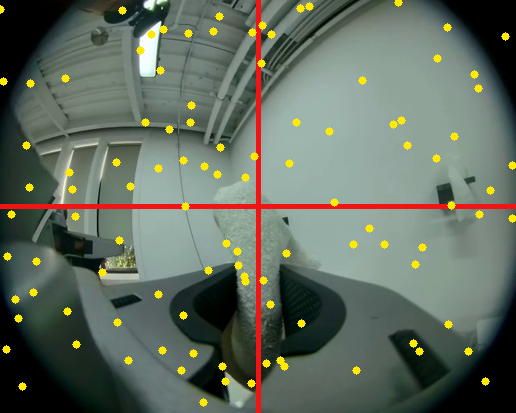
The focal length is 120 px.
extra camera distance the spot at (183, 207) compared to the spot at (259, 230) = 1.535 meters
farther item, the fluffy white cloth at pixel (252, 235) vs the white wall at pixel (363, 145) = The white wall
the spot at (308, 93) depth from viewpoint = 0.753 meters
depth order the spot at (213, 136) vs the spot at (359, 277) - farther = The spot at (213, 136)
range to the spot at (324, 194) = 0.740 meters
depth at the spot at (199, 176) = 1.841 meters
